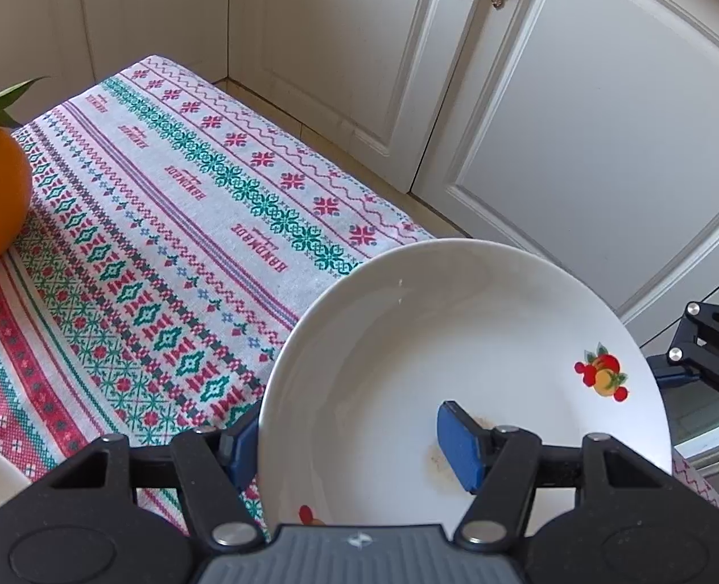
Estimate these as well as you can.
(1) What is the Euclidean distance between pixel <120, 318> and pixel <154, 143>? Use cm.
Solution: about 13.2 centimeters
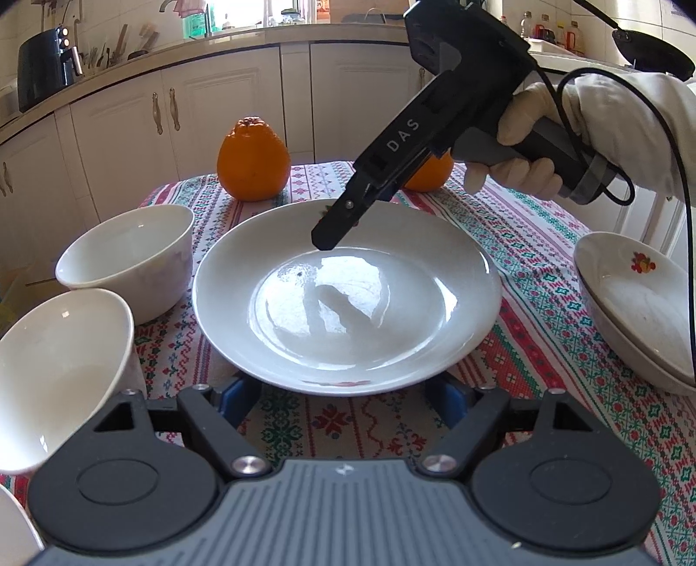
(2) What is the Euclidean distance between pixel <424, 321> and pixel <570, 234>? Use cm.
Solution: about 24.7 centimeters
